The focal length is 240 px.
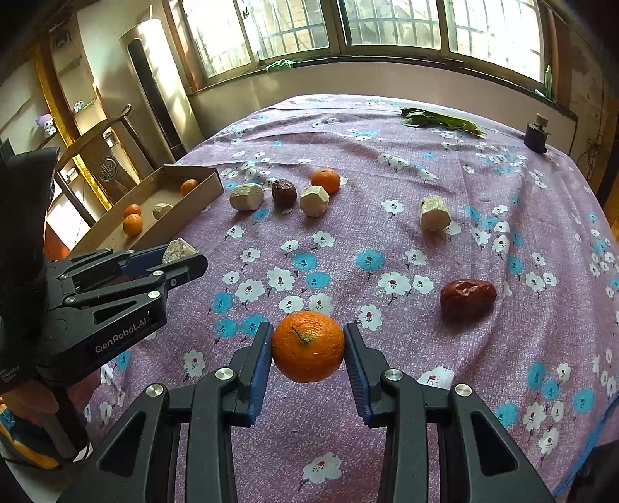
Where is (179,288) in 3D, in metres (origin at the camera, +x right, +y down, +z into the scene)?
(-0.130, 0.022, 0.218)

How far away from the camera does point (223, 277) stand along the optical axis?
0.732 ft

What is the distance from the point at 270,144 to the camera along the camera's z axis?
41.3 cm

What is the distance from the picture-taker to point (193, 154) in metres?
0.46

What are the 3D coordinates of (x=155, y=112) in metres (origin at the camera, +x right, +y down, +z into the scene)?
(-1.204, -1.234, 1.310)

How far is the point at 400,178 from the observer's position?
0.27 meters

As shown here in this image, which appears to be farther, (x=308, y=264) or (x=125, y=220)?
(x=125, y=220)

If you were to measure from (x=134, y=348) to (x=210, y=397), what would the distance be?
19.0cm

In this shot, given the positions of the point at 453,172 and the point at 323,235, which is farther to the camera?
the point at 453,172

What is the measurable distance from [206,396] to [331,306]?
0.13 metres

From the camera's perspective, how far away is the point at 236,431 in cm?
13.2

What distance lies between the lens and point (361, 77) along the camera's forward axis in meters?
0.95

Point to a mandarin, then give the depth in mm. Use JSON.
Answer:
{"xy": [308, 346], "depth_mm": 101}

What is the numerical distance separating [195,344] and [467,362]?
0.682ft

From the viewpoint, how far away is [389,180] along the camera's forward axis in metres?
0.27

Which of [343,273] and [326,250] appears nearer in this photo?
[343,273]

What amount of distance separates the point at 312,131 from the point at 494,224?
37.2 centimetres

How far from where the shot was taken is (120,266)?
0.14 metres
